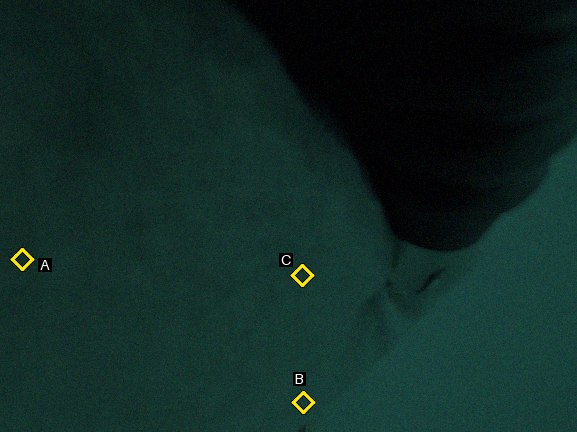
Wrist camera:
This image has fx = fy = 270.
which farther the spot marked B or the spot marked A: the spot marked B
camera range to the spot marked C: 2.9 in
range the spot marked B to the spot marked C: 2.7 in
